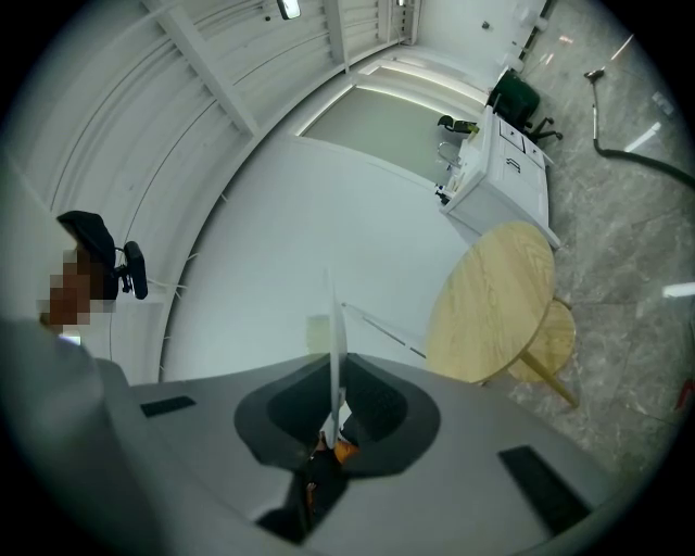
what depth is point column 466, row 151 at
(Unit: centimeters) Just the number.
109.0
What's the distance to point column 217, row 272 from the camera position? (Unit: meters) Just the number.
1.262
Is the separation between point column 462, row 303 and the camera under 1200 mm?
Yes.
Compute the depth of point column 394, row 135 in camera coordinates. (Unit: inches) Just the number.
55.9
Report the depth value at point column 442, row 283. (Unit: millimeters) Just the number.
1088
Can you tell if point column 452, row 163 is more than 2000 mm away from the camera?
No.
